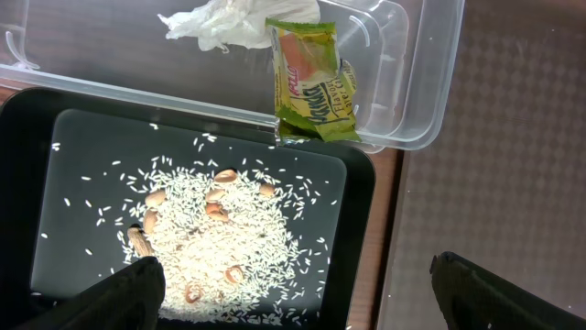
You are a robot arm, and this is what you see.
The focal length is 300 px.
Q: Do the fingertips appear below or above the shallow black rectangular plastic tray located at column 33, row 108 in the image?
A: below
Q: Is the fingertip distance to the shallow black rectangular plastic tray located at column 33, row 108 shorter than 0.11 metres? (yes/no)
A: no
